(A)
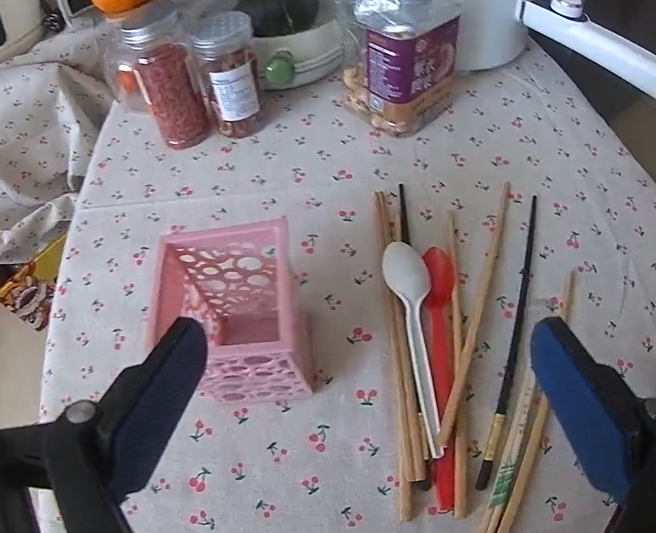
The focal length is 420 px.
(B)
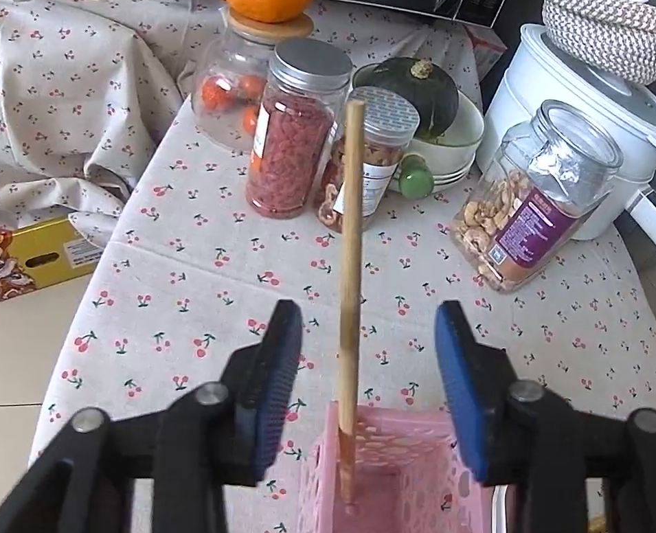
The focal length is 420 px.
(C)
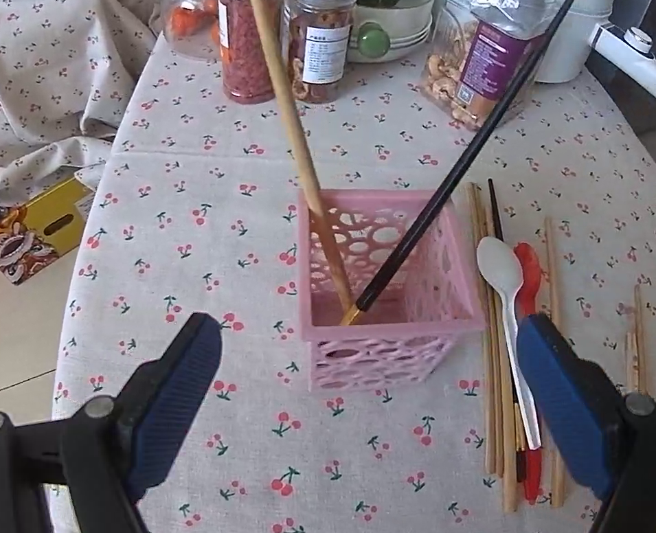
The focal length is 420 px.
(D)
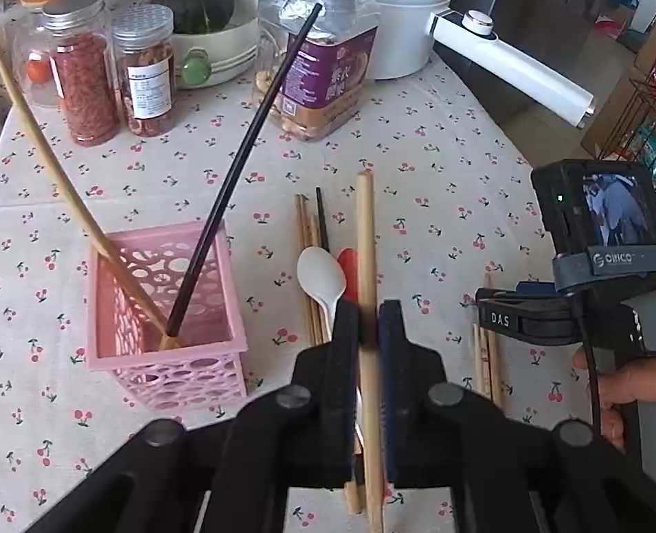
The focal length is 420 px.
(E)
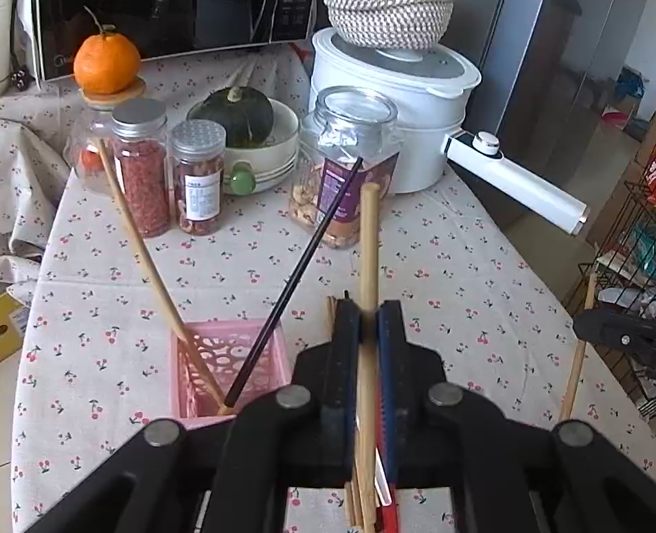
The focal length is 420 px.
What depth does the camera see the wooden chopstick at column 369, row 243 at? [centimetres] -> 14.0
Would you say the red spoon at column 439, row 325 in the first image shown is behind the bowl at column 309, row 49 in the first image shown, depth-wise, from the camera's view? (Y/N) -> N
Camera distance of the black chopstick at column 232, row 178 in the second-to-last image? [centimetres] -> 20.3
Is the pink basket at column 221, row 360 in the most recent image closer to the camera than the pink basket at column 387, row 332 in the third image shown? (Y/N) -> N
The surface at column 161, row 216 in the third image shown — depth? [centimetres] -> 29.8
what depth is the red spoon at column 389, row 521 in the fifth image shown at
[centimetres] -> 27.8
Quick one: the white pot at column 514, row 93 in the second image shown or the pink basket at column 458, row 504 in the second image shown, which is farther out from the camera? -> white pot
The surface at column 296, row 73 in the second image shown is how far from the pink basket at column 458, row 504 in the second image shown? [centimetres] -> 26.7
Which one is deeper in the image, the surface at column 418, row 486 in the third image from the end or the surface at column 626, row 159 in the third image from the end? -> surface at column 626, row 159 in the third image from the end
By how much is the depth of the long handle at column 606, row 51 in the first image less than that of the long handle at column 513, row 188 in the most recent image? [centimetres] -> 17.5
